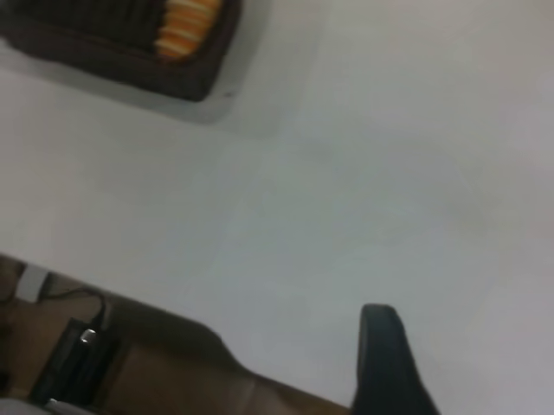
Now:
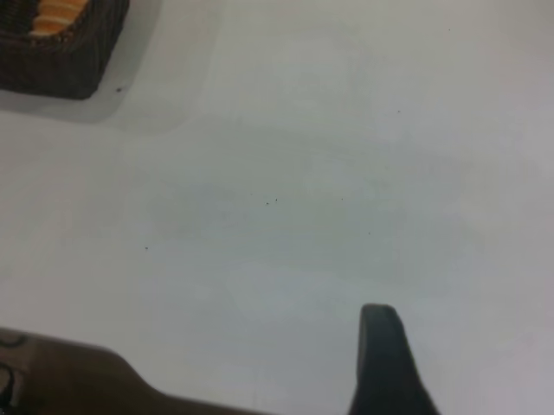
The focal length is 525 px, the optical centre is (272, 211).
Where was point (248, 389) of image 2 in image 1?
[320, 378]
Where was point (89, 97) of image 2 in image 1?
[203, 99]
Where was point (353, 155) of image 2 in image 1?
[437, 176]
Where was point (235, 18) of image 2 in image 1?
[340, 28]
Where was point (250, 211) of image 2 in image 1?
[336, 221]
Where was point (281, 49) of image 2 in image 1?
[380, 63]
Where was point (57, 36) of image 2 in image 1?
[185, 59]
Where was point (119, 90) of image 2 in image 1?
[228, 94]
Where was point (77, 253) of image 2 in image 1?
[187, 243]
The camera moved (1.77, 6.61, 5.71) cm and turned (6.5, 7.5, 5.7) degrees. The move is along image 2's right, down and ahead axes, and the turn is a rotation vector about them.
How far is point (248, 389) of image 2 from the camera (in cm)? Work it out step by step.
Match in image 1: (320, 378)
Lens distortion: small
Without the rotation = (320, 378) rotated by (-6.5, -7.5, -5.7) degrees = (272, 443)
Disparity in y = 443 - 389 = 54 px
Pixels from centre = 443 - 211 = 232 px
Depth = (focal length · move down - pixels from centre · move ahead) / disparity = (525 · 6.61 - 232 · 5.71) / 54 = (3470.25 - 1324.72) / 54 = 2145.53 / 54 = 39.7 cm
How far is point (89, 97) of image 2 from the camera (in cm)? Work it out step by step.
Match in image 1: (203, 99)
Lens distortion: small
Without the rotation = (203, 99) rotated by (-6.5, -7.5, -5.7) degrees = (125, 169)
Disparity in y = 169 - 97 = 72 px
Pixels from centre = 169 - 211 = -42 px
Depth = (focal length · move down - pixels from centre · move ahead) / disparity = (525 · 6.61 - (-42) · 5.71) / 72 = (3470.25 - (-239.82)) / 72 = 3710.07 / 72 = 51.5 cm
